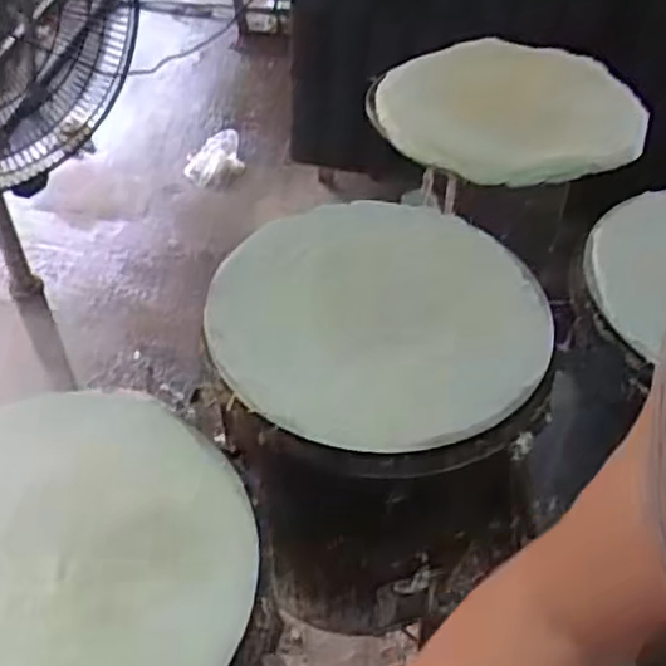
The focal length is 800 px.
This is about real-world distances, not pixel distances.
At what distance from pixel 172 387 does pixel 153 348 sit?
0.473 feet

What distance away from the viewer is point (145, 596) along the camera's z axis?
701mm

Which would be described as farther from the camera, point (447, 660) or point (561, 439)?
point (561, 439)

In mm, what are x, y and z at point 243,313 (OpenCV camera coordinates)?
(-101, -22, 895)

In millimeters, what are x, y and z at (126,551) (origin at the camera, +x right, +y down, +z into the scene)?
(-187, 197, 724)

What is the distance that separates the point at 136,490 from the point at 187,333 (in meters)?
1.38

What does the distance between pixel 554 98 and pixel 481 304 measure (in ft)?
1.62

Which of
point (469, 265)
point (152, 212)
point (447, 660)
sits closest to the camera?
point (447, 660)

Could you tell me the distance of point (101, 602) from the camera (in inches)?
27.32

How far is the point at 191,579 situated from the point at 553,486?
652 mm

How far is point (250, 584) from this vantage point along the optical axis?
2.324ft

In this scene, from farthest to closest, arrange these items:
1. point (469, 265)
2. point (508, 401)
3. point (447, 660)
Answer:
point (469, 265) > point (508, 401) > point (447, 660)

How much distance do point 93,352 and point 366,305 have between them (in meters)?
1.26

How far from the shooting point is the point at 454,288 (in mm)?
956

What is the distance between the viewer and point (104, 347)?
2.03 m

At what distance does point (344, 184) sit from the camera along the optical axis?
256.4 cm

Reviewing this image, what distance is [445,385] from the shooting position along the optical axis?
0.86m

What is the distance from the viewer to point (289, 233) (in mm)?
992

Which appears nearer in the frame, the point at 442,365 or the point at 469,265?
the point at 442,365

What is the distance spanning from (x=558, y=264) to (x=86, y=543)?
2.979 feet

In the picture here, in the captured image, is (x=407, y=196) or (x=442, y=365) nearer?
(x=442, y=365)

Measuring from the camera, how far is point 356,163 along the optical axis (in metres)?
2.40

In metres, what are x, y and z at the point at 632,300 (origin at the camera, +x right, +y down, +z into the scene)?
(0.351, -0.038, 0.930)
